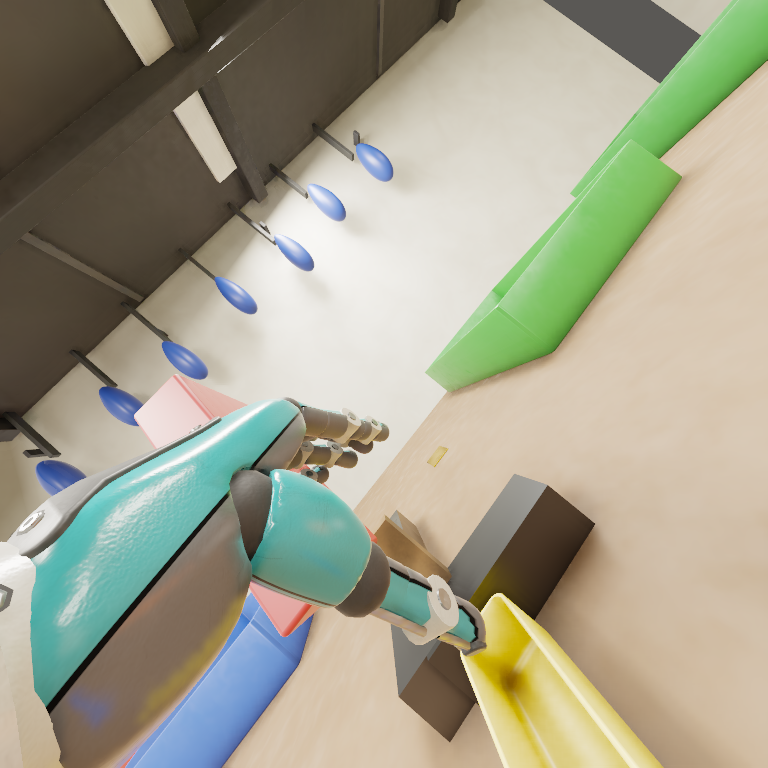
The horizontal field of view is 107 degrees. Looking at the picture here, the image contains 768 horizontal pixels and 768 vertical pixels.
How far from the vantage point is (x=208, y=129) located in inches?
71.23

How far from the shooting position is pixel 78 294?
1891 mm

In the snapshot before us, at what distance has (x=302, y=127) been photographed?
95.22 inches

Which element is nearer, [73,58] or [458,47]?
[73,58]

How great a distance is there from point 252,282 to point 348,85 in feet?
6.508

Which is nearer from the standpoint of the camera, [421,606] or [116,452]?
[421,606]

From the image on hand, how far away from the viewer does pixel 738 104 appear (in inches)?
26.68

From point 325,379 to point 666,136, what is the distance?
211.8 centimetres

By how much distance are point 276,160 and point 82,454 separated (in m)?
2.824

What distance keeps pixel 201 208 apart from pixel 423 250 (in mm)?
1807

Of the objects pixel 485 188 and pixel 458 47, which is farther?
pixel 458 47

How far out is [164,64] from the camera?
1.421 metres

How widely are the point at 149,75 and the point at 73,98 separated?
362 mm

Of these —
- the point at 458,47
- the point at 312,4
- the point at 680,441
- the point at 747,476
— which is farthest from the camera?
the point at 458,47

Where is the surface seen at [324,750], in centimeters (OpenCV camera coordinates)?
(-6.8, 42.1, 32.2)

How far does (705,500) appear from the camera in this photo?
0.595 ft

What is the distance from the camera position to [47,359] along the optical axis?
2005mm

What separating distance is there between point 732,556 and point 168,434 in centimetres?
33.3

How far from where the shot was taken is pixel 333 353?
7.637 feet

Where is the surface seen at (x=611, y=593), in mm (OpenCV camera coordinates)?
(154, 142, 190)

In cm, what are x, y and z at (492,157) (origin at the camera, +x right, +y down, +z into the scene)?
(103.6, -216.2, 267.8)

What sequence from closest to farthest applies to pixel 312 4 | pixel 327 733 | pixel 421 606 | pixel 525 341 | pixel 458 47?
1. pixel 421 606
2. pixel 327 733
3. pixel 525 341
4. pixel 312 4
5. pixel 458 47

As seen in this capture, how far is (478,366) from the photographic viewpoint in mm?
859
